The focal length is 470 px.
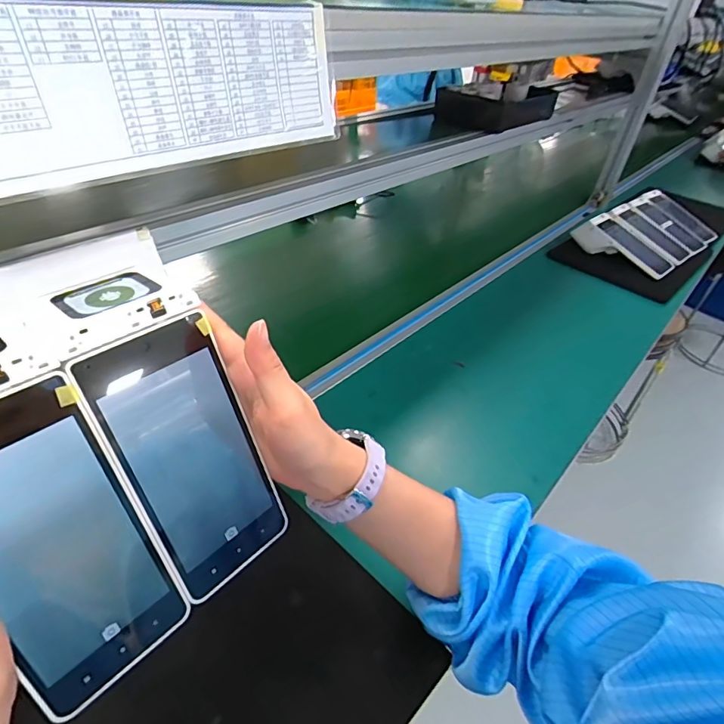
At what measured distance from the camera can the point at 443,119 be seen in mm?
988

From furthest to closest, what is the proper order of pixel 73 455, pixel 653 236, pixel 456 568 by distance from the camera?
pixel 653 236 > pixel 73 455 > pixel 456 568

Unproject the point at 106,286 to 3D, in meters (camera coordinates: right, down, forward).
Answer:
(-0.147, -0.043, 0.269)

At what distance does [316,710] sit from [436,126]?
3.407ft

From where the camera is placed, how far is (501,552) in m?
0.329

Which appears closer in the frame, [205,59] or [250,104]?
[205,59]

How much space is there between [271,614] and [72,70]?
0.429m

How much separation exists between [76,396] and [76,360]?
0.018 meters

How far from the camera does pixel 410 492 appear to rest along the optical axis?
0.326 m

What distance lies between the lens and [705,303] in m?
2.275

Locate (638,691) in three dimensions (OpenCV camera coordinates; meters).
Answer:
(0.144, 0.171, 0.245)

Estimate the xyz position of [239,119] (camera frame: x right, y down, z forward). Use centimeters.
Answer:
(-10.1, -20.0, 38.7)

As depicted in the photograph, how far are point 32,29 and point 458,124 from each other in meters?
0.863

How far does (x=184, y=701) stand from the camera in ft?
1.166

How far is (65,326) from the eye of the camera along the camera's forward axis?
23.8 cm

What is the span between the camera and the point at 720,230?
1.198 meters

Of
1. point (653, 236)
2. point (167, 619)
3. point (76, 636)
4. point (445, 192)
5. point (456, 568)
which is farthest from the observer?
point (445, 192)

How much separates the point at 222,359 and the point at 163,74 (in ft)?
0.700

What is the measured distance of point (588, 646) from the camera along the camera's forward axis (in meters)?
0.282

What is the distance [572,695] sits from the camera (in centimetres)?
29.4

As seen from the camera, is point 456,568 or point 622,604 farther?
point 456,568

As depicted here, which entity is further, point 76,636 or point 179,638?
point 76,636

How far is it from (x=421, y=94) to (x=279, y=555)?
6.289 feet
